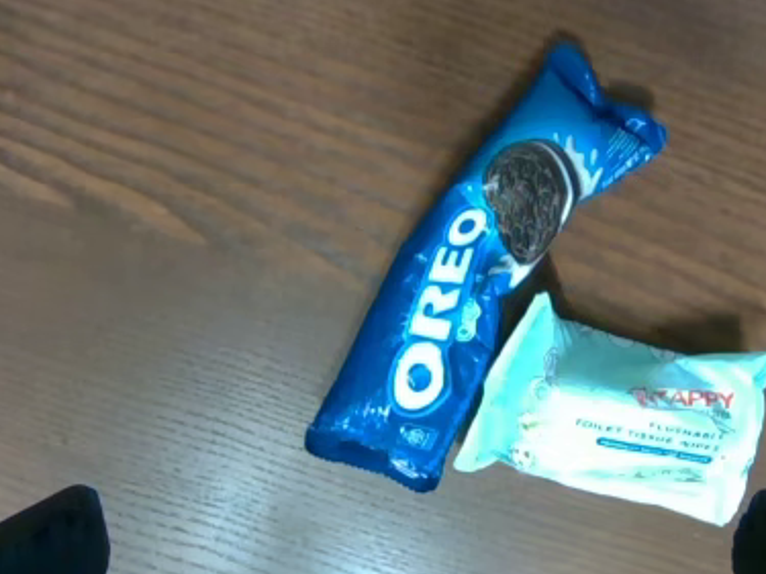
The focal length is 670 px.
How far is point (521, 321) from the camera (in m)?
0.27
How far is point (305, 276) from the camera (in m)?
0.29
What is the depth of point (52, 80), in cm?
28.6
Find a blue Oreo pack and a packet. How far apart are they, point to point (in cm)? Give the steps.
Blue Oreo pack: at (572, 139), depth ≈ 26.2 cm
Packet: at (613, 415), depth ≈ 26.1 cm
Difference in the image plane ≈ 11.0 cm
Depth difference = 26.2 − 26.1 = 0.1 cm
Total distance = √(difference in the image plane² + depth difference²) = √(11.0² + 0.1²) = 11.0 cm
